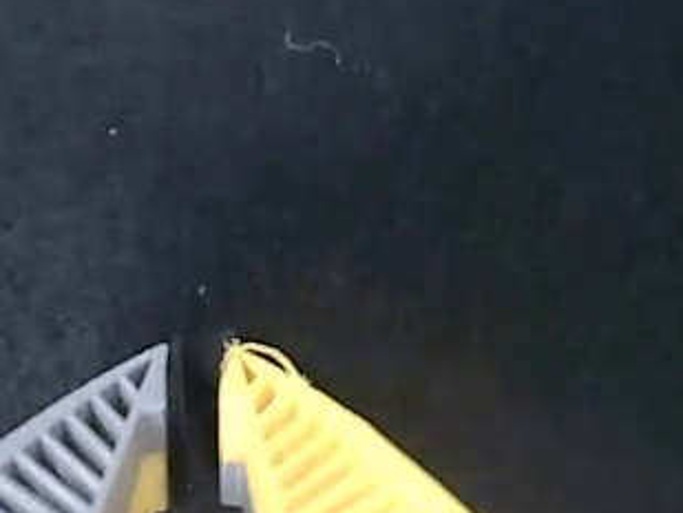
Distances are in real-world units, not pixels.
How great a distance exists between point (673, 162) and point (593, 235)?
1.1 centimetres

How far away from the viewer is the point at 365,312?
11.3 cm

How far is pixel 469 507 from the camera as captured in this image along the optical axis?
118mm

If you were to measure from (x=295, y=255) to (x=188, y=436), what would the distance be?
0.025 m

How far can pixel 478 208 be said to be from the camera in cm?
11.1

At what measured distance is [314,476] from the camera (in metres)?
0.102

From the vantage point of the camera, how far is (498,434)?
116mm

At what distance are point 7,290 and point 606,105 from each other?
2.69 inches

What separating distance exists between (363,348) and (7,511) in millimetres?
42

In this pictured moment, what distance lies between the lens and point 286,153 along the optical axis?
4.29 inches

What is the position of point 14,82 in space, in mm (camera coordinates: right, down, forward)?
(-36, -19, 106)

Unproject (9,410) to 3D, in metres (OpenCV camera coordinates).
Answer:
(-0.038, 0.018, 0.112)

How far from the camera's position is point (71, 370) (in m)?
0.112

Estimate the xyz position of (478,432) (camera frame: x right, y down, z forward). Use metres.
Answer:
(0.015, 0.020, 0.116)

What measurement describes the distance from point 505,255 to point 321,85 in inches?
1.07

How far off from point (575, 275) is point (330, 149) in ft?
0.098

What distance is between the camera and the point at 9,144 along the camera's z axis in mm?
107

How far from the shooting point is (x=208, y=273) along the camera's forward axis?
111 millimetres
